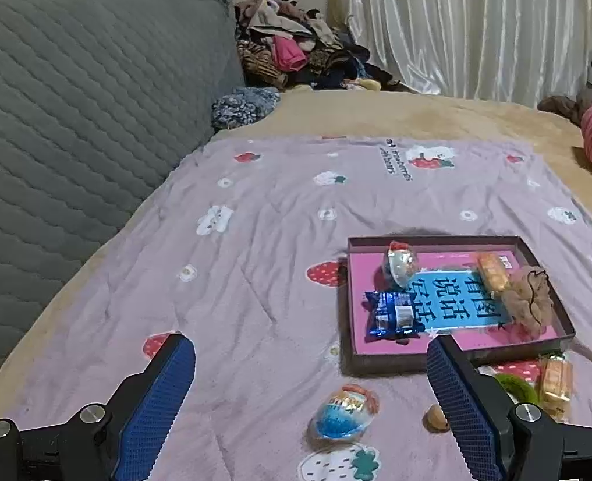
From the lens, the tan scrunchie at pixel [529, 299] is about 391 millimetres away.
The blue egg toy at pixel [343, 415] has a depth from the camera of 306 millimetres.
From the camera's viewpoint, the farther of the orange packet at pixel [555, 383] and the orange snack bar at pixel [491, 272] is the orange snack bar.
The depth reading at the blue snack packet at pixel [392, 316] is 434 millimetres.
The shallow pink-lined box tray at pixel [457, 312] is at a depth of 455 millimetres.
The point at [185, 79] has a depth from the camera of 1086 millimetres.
